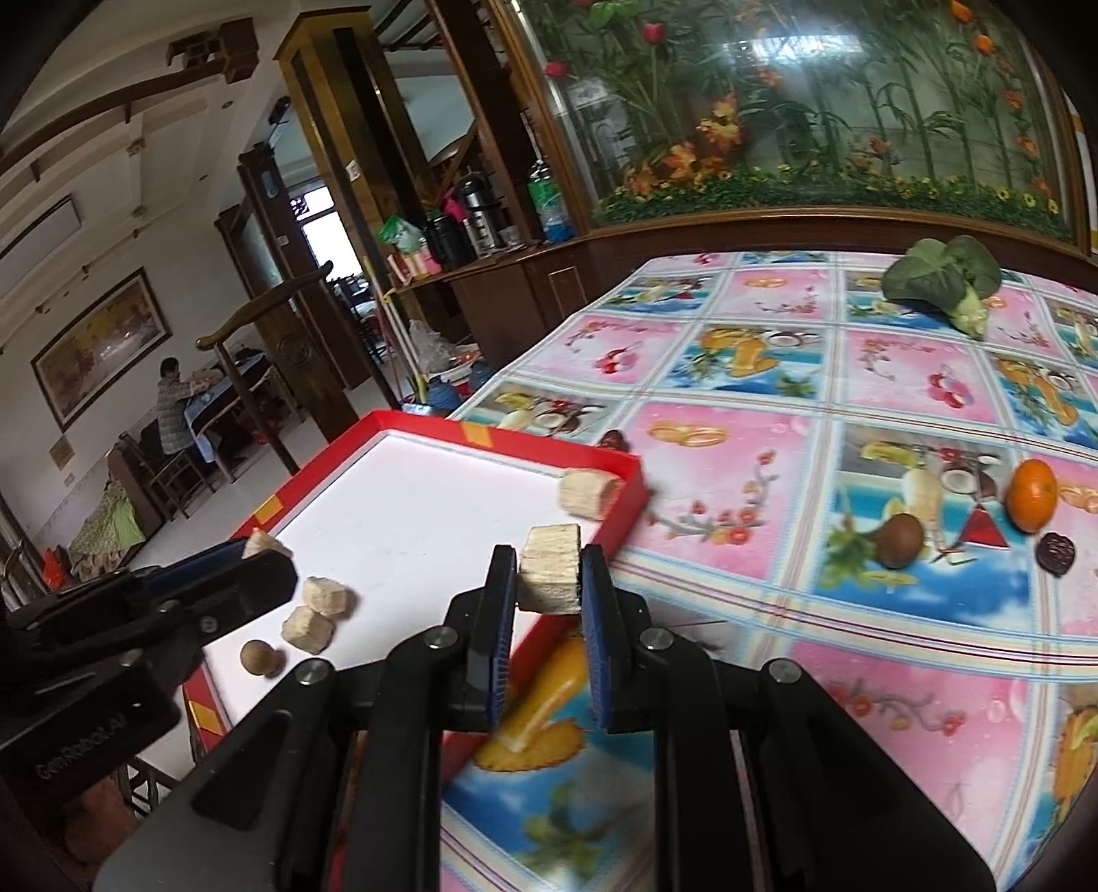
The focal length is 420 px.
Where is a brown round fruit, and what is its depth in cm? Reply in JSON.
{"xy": [901, 539], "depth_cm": 12.5}
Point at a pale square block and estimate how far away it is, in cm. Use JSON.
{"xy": [550, 576], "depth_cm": 11.0}
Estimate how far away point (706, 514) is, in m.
0.21
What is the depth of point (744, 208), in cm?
100.3
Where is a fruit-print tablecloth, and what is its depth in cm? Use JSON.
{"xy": [810, 425], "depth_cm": 22.7}
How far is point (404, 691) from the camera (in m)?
0.06
